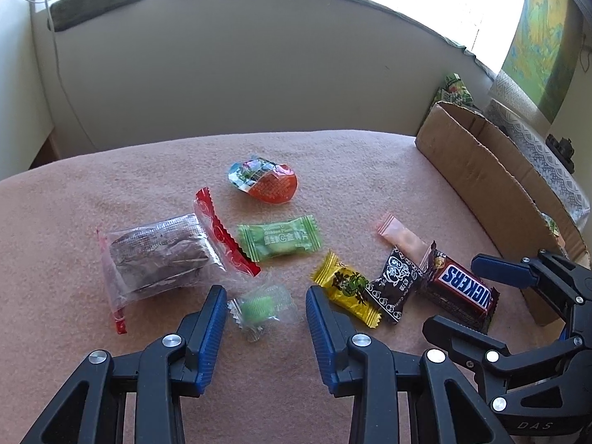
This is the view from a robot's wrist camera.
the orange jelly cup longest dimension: 47 mm.
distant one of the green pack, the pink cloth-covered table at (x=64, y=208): The green pack.
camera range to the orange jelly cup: 162 mm.
